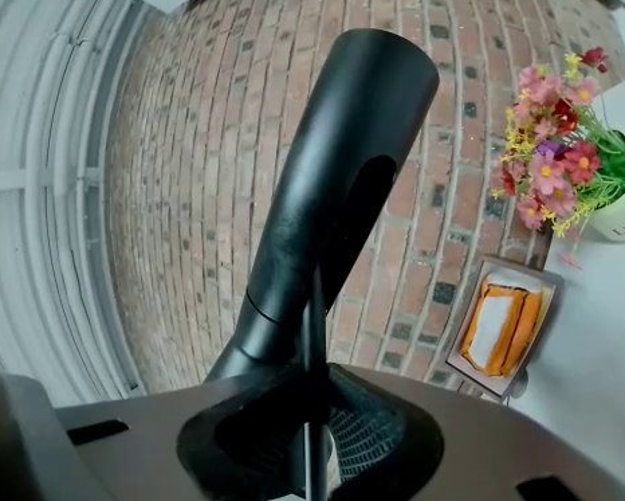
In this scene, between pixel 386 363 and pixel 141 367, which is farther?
pixel 141 367

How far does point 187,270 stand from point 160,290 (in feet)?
0.784

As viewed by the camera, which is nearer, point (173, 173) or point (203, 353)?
point (173, 173)

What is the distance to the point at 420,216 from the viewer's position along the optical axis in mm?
332

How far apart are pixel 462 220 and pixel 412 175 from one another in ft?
0.387

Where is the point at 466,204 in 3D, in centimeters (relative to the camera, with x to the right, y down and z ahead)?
(26.4, -8.4, 29.8)

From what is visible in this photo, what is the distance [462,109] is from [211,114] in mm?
582

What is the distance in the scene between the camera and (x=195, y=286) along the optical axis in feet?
1.923

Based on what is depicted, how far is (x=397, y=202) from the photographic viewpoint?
0.343 metres

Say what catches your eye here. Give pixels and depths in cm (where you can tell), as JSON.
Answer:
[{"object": "flower pot", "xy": [558, 143]}, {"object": "shade", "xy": [330, 171]}, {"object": "rod", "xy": [313, 370]}, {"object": "tray", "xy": [504, 324], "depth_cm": 20.4}]

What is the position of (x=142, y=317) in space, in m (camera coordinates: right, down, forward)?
(-0.854, 0.318, 0.814)

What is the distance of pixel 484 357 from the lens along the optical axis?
0.214 meters

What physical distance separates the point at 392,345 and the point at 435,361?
101mm

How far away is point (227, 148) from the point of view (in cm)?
46.6

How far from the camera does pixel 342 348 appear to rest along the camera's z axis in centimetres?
42.5

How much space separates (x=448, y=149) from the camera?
29.6cm

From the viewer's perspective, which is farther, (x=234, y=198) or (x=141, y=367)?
(x=141, y=367)

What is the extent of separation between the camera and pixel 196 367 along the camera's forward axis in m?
0.681
